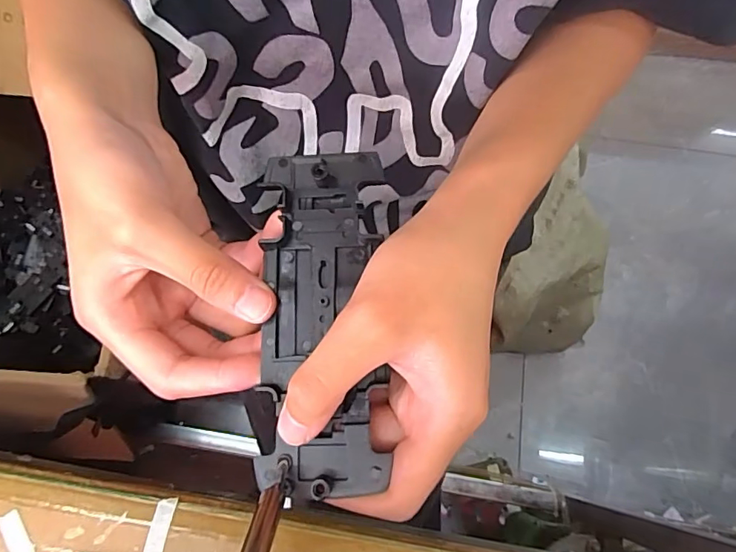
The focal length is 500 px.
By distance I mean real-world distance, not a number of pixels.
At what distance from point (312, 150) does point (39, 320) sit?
26.87 inches

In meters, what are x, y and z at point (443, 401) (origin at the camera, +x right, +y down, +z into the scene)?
(0.024, 0.040, 0.162)

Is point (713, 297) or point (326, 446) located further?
point (713, 297)

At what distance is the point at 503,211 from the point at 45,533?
194mm

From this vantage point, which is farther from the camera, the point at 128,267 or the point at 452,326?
the point at 128,267

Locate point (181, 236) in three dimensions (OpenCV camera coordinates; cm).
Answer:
(-6.7, -1.4, 17.9)

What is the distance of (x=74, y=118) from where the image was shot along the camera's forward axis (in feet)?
0.635

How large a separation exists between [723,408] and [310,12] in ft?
3.590

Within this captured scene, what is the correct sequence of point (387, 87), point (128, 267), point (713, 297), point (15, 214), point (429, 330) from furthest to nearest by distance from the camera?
point (713, 297) > point (15, 214) > point (387, 87) > point (128, 267) > point (429, 330)

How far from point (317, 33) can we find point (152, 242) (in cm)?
16.6

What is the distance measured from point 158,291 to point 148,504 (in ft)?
0.262

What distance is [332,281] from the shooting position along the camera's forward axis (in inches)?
7.54

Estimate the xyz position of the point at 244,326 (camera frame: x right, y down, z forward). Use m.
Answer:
(-0.053, 0.022, 0.216)

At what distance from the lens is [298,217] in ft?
0.647

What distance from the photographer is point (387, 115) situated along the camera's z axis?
322mm

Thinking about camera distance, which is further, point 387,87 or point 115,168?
point 387,87

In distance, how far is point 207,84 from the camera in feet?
0.978

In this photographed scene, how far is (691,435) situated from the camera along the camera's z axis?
3.163 ft

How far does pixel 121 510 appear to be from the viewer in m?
0.170

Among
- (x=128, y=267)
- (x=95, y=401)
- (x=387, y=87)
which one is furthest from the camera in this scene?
(x=95, y=401)

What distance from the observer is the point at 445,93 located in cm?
28.0

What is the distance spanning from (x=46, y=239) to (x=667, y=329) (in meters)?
1.168

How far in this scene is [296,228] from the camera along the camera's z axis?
0.197 metres
